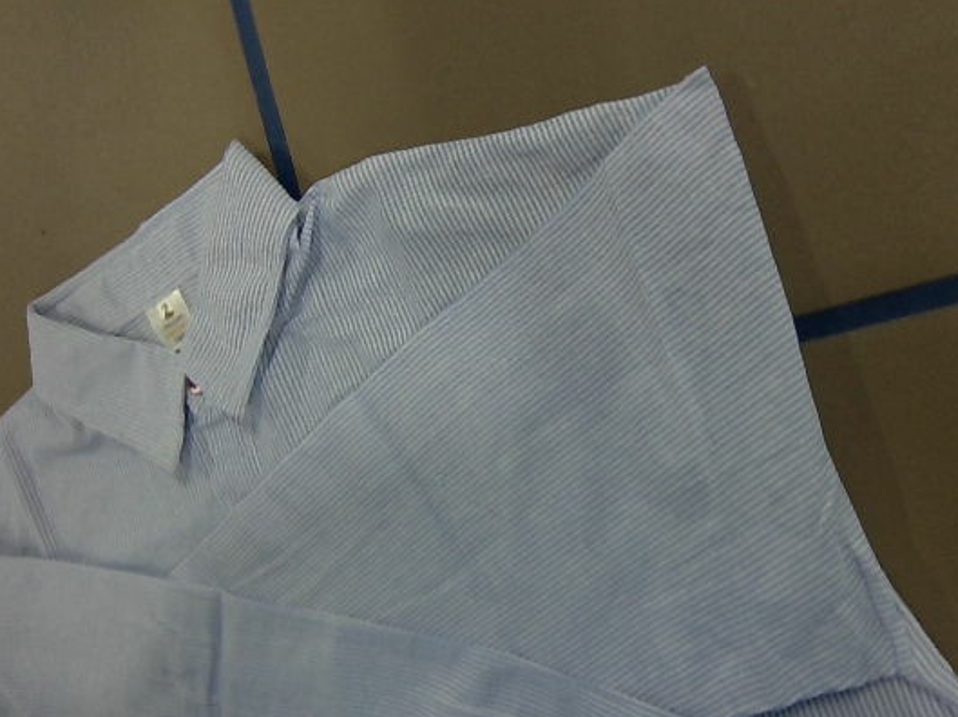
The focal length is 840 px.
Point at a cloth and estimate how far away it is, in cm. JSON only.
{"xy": [500, 413], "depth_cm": 34.1}
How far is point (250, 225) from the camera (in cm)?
37.5
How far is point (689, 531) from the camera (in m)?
0.315
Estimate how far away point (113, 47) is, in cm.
40.6
